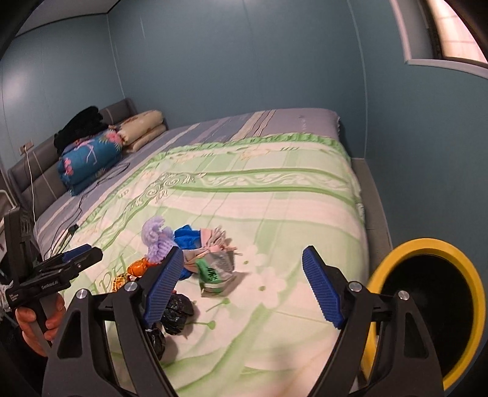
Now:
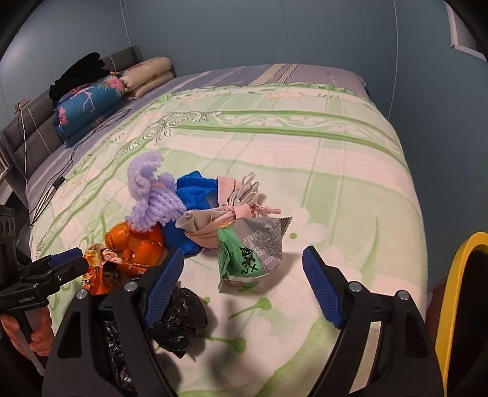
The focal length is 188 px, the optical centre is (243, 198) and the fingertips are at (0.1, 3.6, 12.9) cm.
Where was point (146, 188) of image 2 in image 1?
[156, 238]
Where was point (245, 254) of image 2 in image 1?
[209, 270]
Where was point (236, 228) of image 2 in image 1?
[206, 258]
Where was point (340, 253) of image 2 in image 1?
[273, 270]
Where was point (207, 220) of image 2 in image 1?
[193, 255]
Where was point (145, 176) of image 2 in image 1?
[155, 231]
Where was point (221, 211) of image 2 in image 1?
[202, 250]
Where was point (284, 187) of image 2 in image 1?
[243, 232]
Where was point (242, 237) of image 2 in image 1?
[209, 262]
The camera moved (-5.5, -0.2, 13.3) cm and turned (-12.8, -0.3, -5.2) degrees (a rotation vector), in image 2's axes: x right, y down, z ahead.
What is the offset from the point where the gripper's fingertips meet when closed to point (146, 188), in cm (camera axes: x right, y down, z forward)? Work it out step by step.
In image 1: (156, 238)
Lens distortion: too large to triangulate
Depth by eye ≈ 17.8 cm
Right of the camera ≈ -10.2 cm
Down from the camera ≈ -1.0 cm
Offset = (right, down, depth) - fingertips = (-10.2, -1.0, 17.8) - (0.1, 3.6, 12.9) = (-10.3, -4.6, 4.9) cm
Between the fingers? no
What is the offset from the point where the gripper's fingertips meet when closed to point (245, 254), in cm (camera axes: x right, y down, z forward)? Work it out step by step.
In image 1: (209, 270)
Lens distortion: too large to triangulate
Depth by eye ≈ 13.6 cm
Right of the camera ≈ 0.2 cm
Down from the camera ≈ 4.2 cm
Offset = (right, down, depth) - fingertips = (0.2, 4.2, 13.6) - (0.1, 3.6, 12.9) = (0.1, 0.6, 0.7) cm
Between the fingers? maybe
